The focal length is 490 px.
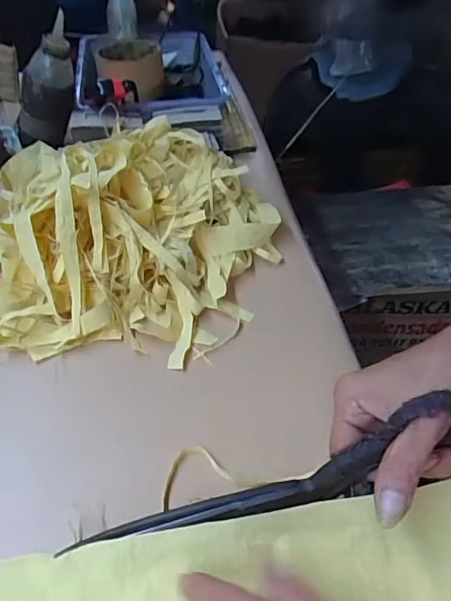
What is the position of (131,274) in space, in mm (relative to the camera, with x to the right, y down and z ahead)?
(-74, -20, 384)

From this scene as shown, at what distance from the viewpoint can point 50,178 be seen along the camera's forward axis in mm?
418

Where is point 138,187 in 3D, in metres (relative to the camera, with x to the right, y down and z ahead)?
(-0.075, -0.097, 0.425)

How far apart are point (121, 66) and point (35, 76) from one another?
139 mm

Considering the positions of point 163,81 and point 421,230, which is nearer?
point 163,81

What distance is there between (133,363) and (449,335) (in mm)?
212

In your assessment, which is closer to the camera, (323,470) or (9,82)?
(323,470)

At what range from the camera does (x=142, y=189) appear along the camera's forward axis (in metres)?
0.420

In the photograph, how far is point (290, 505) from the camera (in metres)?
0.262

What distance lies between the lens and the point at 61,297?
1.246 feet

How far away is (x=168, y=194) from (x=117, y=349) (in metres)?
0.150

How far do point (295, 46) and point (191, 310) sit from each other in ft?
4.328

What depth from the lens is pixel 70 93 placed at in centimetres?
51.3

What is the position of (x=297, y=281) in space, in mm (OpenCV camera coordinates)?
(64, -17, 444)

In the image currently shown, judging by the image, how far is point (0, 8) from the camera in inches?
25.74

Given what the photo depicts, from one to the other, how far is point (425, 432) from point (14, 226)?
0.314 meters

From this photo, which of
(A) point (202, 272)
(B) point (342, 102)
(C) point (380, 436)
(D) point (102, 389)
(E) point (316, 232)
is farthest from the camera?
(B) point (342, 102)

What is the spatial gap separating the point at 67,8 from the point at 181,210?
1435 mm

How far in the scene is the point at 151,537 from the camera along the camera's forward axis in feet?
0.846

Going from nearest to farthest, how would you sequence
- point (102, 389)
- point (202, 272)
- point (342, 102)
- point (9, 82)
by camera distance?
1. point (102, 389)
2. point (202, 272)
3. point (9, 82)
4. point (342, 102)

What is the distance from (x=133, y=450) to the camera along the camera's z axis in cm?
36.7

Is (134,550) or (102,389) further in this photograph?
(102,389)

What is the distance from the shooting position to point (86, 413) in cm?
36.4
